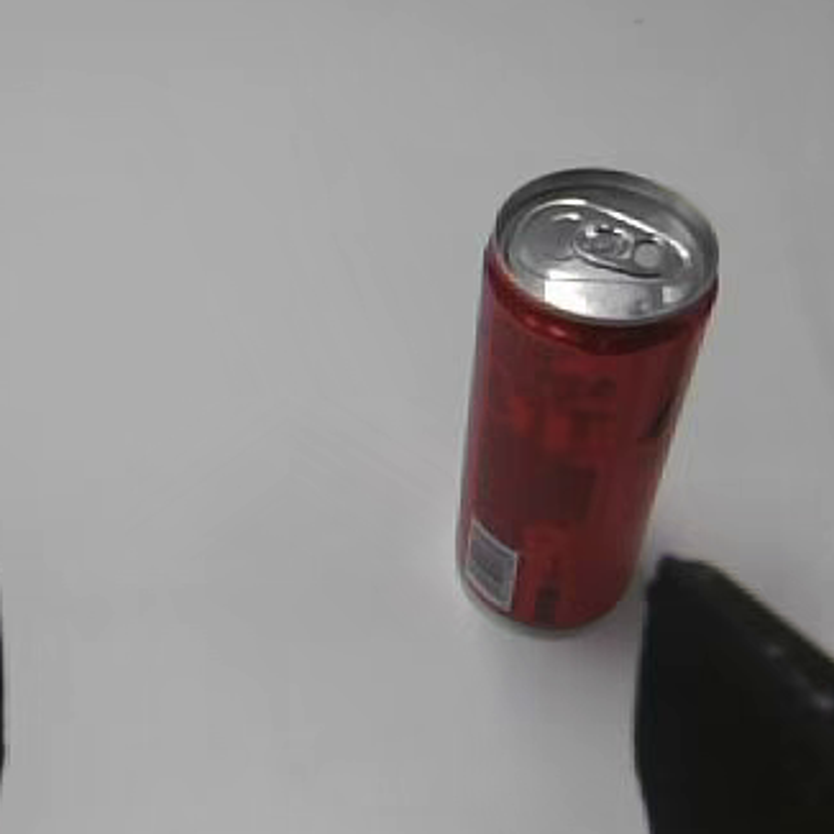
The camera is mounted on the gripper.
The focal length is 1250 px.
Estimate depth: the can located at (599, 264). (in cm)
29.3 centimetres from the camera.
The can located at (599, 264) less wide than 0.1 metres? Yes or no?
yes
